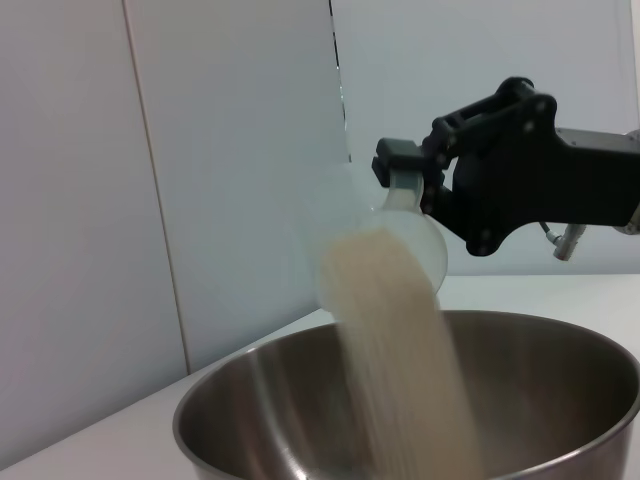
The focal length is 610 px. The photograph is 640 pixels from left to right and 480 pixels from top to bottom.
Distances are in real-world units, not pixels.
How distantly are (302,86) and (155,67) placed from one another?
25.7 cm

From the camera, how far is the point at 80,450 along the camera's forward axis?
18.84 inches

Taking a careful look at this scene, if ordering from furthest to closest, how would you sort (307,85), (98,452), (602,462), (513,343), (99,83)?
(307,85)
(99,83)
(98,452)
(513,343)
(602,462)

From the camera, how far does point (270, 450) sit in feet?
1.138

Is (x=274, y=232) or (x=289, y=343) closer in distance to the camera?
(x=289, y=343)

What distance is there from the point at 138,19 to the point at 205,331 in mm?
324

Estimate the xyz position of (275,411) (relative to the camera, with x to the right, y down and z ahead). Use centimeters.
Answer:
(-2.2, 10.0, 36.0)

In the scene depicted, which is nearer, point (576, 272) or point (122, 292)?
point (122, 292)

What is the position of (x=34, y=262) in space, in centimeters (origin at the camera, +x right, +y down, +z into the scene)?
(-22.9, 1.6, 50.5)

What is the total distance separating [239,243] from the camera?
710mm

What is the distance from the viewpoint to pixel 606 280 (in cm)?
73.5

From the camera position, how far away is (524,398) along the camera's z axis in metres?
0.344

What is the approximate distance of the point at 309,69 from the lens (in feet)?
2.751

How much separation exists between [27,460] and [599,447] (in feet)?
1.377

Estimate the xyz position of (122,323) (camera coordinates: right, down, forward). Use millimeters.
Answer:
(-179, 76, 574)

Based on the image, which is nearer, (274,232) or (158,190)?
(158,190)

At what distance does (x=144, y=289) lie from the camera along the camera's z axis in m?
0.596

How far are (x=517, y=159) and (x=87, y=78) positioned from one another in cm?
40.4

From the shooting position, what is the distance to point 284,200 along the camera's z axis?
784mm

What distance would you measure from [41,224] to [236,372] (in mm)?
259

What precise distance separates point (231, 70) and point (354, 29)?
25.4 centimetres

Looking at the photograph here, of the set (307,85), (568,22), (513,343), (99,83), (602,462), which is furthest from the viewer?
(307,85)

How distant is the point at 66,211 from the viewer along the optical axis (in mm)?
529
